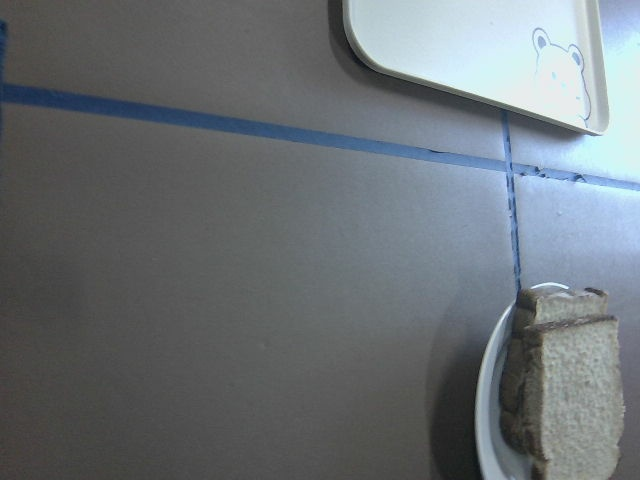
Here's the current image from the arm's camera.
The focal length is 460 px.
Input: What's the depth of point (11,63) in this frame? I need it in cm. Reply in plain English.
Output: Somewhere near 22.6 centimetres.
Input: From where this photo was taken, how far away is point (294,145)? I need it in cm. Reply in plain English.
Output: Roughly 31.2 centimetres.
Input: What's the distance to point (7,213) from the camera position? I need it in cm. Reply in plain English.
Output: Somewhere near 21.9 centimetres.
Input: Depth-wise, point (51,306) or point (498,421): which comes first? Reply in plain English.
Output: It looks like point (51,306) is nearer.
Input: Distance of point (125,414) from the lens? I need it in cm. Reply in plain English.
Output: Estimated at 23.7 centimetres.
